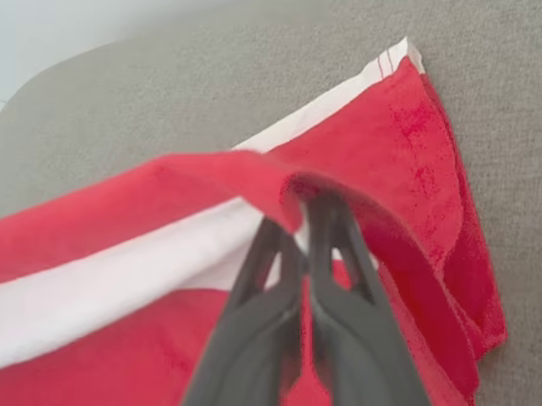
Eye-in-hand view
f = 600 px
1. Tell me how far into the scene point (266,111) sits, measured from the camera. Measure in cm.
Somewhere near 36.2 centimetres.
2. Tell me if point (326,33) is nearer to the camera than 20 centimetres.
No.
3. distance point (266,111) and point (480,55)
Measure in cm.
It's about 13.6 centimetres.
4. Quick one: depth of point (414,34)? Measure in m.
Looks like 0.313 metres.
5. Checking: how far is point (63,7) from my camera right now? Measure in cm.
It's roughly 69.5 centimetres from the lens.
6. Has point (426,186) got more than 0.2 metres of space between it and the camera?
Yes.
